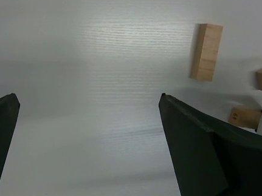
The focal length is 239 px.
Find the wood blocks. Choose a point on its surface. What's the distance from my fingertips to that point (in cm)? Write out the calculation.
Where the fingertips would meet: pixel (87, 99), depth ≈ 14.9 cm
Wood blocks: pixel (205, 51), depth ≈ 31.3 cm
Ahead = object depth - fingertip depth = 31.3 - 14.9 = 16.4 cm
Right of the fingertips ≈ 14.9 cm
Down from the fingertips ≈ -4.3 cm
Distance = √(ahead² + right² + down²) = √(16.4² + 14.9² + (-4.3)²) = 22.6 cm
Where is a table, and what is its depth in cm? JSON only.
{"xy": [114, 33], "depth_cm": 29.9}
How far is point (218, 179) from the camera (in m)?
0.08
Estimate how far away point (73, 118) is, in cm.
30.6
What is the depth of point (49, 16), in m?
0.28
